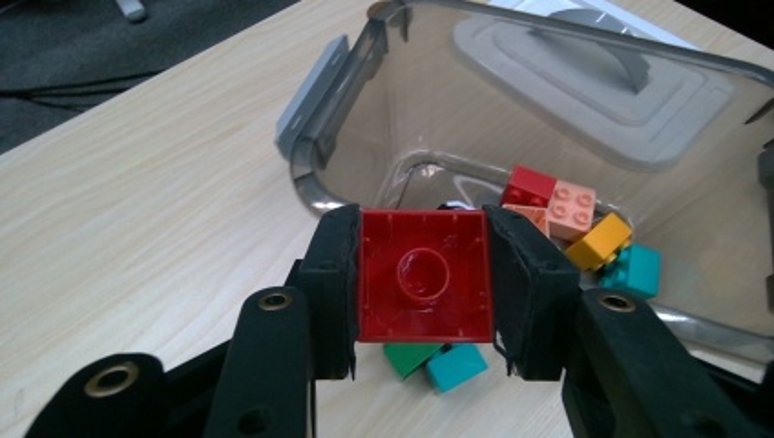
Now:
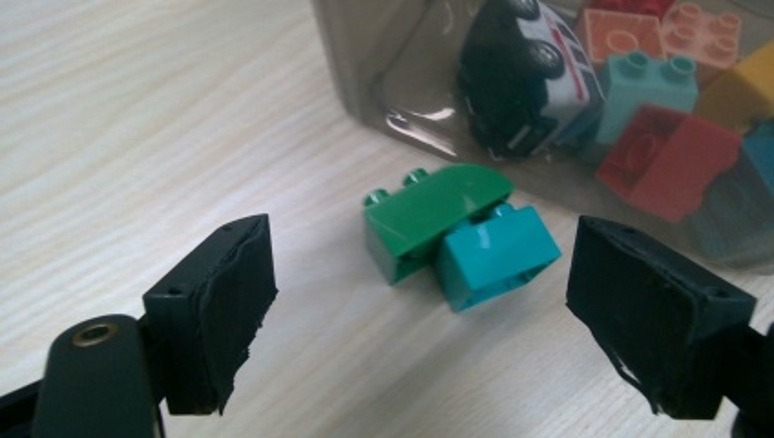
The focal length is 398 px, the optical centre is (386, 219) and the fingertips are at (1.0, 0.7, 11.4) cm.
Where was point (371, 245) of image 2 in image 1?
[387, 359]
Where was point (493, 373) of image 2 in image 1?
[461, 430]
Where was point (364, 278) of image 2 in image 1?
[384, 379]
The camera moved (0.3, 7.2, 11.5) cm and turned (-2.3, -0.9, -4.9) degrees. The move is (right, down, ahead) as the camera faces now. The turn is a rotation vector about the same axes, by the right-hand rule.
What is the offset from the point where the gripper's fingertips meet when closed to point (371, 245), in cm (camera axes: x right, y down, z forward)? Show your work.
Same point in image 1: (387, 359)
Lens distortion: small
Without the rotation = (387, 359) rotated by (2.3, 0.9, 4.9) degrees = (382, 341)
Disparity in y = 341 − 245 = 96 px
Pixels from centre = 341 − 219 = 122 px
Depth = (focal length × move down − pixels from centre × move ahead) ÷ disparity = (398 × 7.2 − 122 × 11.5) ÷ 96 = (2865.6 − 1403) ÷ 96 = 1462.6 ÷ 96 = 15.2 cm
Right of the camera = (x − centre x) × depth ÷ focal length = (371 − 386) × 15.2 ÷ 398 = -0.6 cm
Down from the camera = (y − centre y) × depth ÷ focal length = (245 − 219) × 15.2 ÷ 398 = 1.0 cm
From the fingertips = (right, down, depth) − fingertips = (-0.6, 1.0, 15.2) − (1.0, 0.7, 11.4) = (-1.6, 0.3, 3.8) cm
Would closing now pinch that exact spot? no
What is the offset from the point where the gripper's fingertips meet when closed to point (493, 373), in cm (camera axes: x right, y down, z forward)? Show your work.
Same point in image 1: (461, 430)
Lens distortion: small
Without the rotation = (461, 430) rotated by (2.3, 0.9, 4.9) degrees = (449, 416)
Disparity in x = 449 − 493 = -44 px
Pixels from centre = 449 − 386 = 63 px
Depth = (focal length × move right − pixels from centre × move ahead) ÷ disparity = (398 × 0.3 − 63 × 11.5) ÷ (-44) = (119.4 − 724.5) ÷ (-44) = -605.1 ÷ (-44) = 13.8 cm
Right of the camera = (x − centre x) × depth ÷ focal length = (493 − 386) × 13.8 ÷ 398 = 3.7 cm
Down from the camera = (y − centre y) × depth ÷ focal length = (373 − 219) × 13.8 ÷ 398 = 5.3 cm
From the fingertips = (right, down, depth) − fingertips = (3.7, 5.3, 13.8) − (1.0, 0.7, 11.4) = (2.7, 4.6, 2.4) cm
Would closing now pinch that exact spot? no
